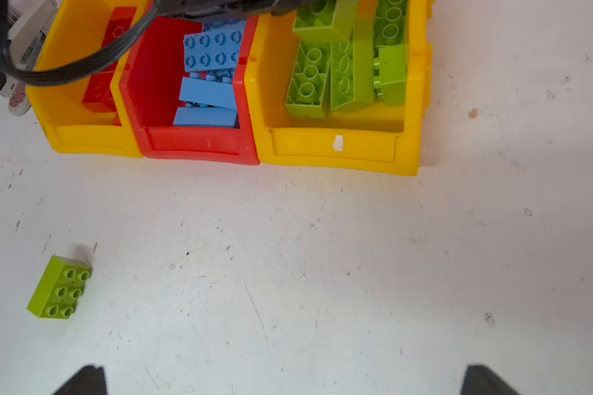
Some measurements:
For the yellow bin at column 371, row 138 and the green brick at column 59, row 289, whose distance to the camera is larger?
green brick
How about the green brick at column 59, row 289, does it exceed 7 centimetres across?
Nope.
Estimate how far the yellow bin at column 371, row 138 lies from the blue brick at column 207, row 93 in the physical scene. (Unit: centimeters) No need to be exact. Number only.
15
distance from camera to the blue brick at column 207, row 93? (Unit: centimeters) No need to be exact. Number only.
33
